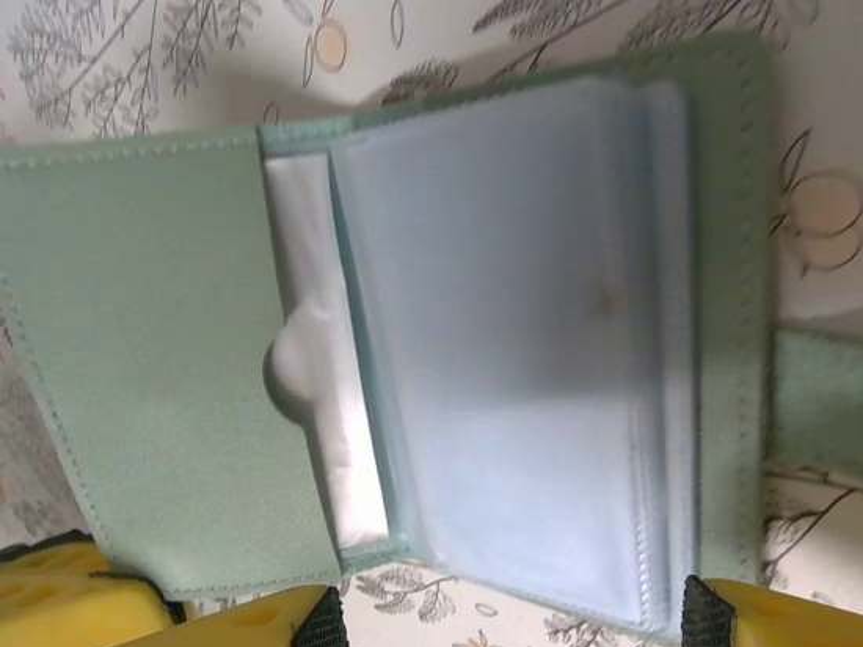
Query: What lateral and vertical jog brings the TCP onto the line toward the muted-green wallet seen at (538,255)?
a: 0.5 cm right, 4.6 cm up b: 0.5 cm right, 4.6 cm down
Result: a
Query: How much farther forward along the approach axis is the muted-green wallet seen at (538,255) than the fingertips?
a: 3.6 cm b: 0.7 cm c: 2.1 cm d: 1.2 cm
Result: a
